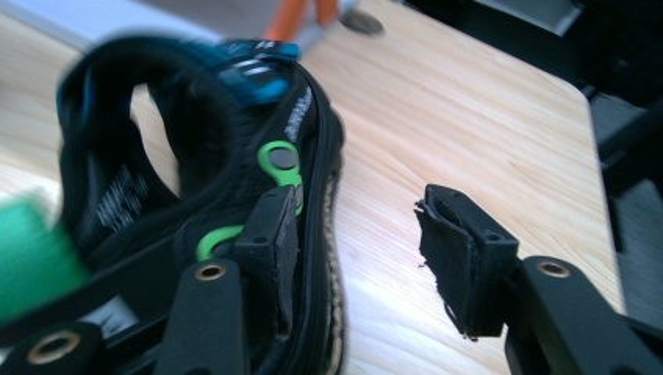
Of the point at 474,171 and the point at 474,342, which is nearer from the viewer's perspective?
the point at 474,342

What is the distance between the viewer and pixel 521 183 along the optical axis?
255 millimetres

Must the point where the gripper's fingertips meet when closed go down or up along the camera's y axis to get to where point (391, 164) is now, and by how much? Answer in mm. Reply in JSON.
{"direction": "up", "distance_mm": 22}

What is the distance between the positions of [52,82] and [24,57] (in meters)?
0.028

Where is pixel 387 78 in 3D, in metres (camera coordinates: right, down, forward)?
(0.049, -0.094, 0.295)

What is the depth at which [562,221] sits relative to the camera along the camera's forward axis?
241 mm

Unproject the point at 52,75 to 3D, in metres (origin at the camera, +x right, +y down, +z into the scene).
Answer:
(-0.169, -0.068, 0.205)

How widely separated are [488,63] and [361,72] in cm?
16.6

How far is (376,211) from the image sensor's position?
203 millimetres

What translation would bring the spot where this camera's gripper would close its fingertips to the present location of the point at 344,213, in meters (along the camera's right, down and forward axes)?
(-0.001, 0.009, 0.085)

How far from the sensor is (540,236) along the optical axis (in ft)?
0.741

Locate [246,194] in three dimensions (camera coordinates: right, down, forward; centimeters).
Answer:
(-2.4, 0.2, 9.8)

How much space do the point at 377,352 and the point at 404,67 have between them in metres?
0.249

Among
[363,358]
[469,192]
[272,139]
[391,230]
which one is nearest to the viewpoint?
[272,139]

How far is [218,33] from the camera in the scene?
0.250 meters

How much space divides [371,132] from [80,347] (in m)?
0.216

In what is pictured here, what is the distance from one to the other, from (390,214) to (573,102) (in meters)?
0.293

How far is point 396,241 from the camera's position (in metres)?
0.194

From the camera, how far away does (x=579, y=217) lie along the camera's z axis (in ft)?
0.811

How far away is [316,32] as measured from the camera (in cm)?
29.3

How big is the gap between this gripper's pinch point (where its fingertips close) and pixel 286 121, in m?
0.043

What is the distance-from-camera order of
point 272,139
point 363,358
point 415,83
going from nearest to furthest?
point 272,139
point 363,358
point 415,83

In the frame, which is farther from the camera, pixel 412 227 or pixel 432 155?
pixel 432 155

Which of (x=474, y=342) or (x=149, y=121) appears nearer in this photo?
(x=474, y=342)

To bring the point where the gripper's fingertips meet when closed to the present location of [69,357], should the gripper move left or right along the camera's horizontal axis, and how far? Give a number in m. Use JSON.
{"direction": "left", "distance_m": 0.048}

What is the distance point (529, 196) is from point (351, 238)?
0.149m

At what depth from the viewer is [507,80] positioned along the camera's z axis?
0.353m
